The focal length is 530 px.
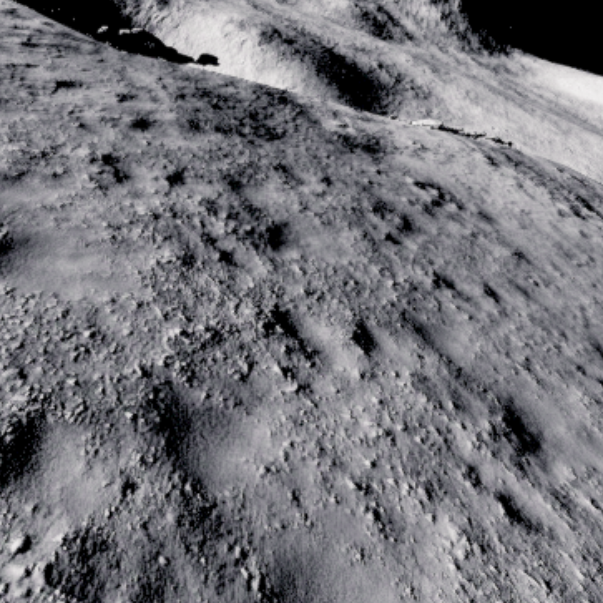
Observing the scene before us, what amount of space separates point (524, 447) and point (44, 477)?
473 cm

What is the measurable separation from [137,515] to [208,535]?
0.47m

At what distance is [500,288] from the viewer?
10063 mm

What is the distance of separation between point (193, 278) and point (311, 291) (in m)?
1.63

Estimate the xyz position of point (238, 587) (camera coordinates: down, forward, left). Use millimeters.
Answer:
(1649, 3338, 383)

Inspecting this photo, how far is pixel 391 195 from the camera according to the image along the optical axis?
1257 centimetres

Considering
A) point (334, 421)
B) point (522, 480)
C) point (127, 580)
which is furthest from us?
point (522, 480)

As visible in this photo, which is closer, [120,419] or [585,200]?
[120,419]

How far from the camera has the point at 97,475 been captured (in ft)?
11.5

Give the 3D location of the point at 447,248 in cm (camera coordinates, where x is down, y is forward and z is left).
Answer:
(-113, 1082, -292)

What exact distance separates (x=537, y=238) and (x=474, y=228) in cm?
271

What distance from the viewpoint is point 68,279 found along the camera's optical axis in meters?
5.10

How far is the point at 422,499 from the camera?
470 centimetres

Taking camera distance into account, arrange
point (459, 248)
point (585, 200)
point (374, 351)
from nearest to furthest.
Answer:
point (374, 351) < point (459, 248) < point (585, 200)

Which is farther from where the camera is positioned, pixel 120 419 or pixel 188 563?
pixel 120 419

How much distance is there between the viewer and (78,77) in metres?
10.9

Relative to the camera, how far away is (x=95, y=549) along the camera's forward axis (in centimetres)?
312

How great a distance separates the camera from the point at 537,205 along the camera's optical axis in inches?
739

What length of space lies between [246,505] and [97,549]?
106 cm

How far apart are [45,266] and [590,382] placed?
746 centimetres

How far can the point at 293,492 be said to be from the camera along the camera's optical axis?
13.6 ft

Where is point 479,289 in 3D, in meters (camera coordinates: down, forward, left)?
(-0.27, 9.55, -3.09)

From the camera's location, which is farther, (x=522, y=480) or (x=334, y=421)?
(x=522, y=480)
